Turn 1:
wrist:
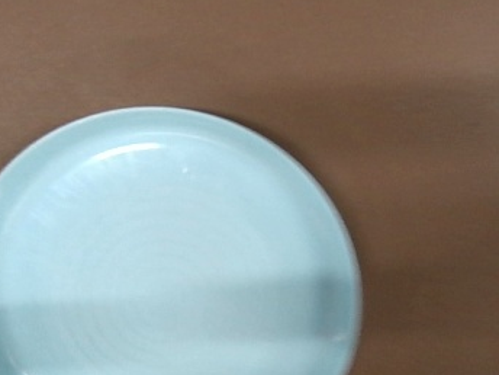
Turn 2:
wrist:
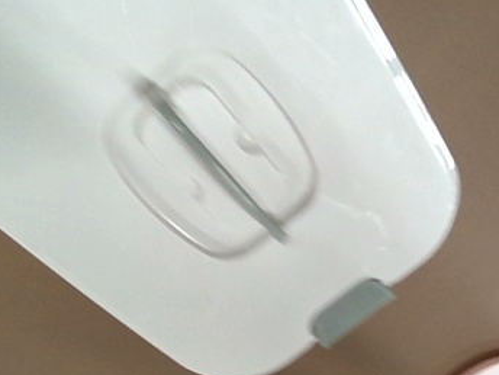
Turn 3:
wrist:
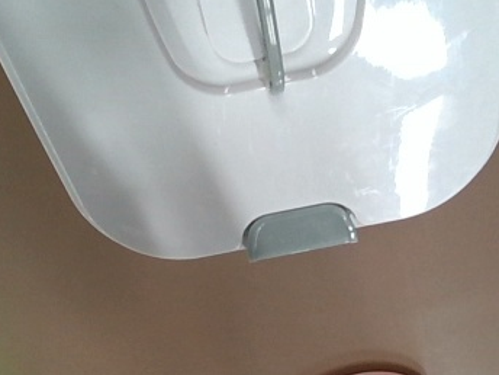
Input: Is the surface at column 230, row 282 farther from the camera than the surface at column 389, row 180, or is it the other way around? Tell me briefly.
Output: Looks like the surface at column 230, row 282.
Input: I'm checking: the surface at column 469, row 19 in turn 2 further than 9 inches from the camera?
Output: Yes.
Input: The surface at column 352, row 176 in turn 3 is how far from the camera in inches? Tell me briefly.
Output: It's roughly 11.8 inches from the lens.
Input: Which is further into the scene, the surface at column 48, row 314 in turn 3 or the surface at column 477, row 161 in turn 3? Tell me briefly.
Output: It would be the surface at column 48, row 314 in turn 3.
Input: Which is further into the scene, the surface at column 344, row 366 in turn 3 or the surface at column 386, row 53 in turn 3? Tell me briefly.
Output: The surface at column 344, row 366 in turn 3, by depth.
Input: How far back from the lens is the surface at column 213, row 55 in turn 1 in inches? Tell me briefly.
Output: 10.3 inches or so.
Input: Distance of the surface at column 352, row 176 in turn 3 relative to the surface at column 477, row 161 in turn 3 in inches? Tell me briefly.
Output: 2.7 inches or so.
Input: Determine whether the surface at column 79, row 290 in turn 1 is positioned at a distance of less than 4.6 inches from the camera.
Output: No.
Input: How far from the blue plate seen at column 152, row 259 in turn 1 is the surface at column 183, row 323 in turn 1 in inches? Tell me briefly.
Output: Looks like 1.4 inches.
